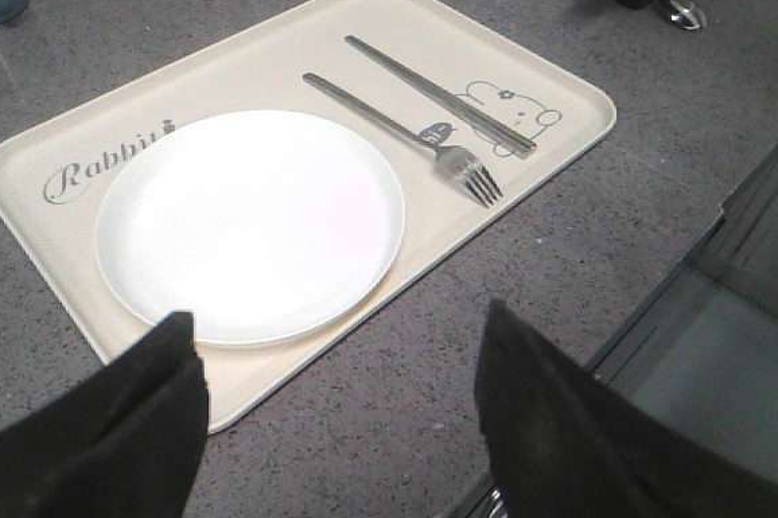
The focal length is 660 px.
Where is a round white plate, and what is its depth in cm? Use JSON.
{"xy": [256, 221], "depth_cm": 41.1}
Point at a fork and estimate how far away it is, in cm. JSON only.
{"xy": [456, 163], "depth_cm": 42.5}
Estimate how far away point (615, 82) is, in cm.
50.0
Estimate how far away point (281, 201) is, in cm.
42.2
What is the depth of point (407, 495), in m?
0.305
